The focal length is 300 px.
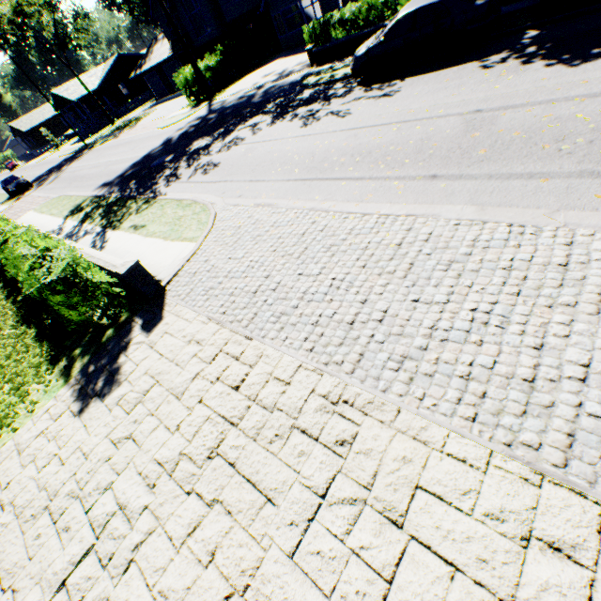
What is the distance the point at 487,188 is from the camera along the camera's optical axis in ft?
16.9

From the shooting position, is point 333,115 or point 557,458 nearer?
point 557,458

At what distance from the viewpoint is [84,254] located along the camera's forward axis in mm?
8375

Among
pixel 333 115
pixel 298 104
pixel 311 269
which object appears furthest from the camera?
pixel 298 104

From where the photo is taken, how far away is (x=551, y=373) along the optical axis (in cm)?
302

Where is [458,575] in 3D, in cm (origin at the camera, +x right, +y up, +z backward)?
(126, -218, -239)

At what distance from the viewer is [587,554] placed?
2.22m

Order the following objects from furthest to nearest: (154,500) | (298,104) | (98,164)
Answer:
1. (98,164)
2. (298,104)
3. (154,500)

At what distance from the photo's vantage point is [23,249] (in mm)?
6918

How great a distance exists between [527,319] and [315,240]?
12.1ft

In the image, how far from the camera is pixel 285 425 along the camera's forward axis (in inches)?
148

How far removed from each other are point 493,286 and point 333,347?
7.22ft

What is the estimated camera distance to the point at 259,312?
17.4 feet

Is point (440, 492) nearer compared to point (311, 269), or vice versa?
point (440, 492)

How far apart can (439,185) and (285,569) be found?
6202 millimetres

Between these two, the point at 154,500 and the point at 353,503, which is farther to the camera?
the point at 154,500

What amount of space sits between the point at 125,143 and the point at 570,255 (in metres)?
32.3

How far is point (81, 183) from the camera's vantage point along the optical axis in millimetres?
21406

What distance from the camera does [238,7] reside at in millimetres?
29062

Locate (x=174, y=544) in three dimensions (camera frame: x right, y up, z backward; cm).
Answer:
(-140, -271, -334)

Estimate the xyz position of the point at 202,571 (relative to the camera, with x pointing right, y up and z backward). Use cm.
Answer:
(-100, -276, -307)

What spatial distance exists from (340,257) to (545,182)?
339 centimetres

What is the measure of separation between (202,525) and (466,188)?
6405 millimetres
